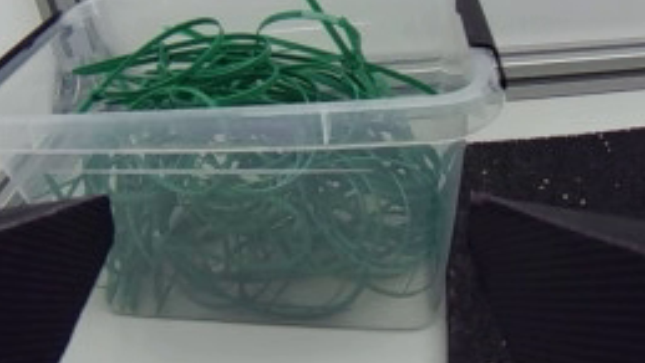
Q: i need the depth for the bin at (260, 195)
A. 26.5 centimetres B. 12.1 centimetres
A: A
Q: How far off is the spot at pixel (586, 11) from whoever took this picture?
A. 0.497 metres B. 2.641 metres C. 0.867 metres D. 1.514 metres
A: A
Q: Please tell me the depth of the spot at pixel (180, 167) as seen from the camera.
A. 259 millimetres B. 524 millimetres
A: A
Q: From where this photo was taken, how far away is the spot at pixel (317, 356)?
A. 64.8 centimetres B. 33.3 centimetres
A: B
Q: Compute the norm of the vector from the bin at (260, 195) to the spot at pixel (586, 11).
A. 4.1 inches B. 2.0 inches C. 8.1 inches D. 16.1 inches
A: D
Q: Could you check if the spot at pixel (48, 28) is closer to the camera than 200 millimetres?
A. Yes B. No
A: B
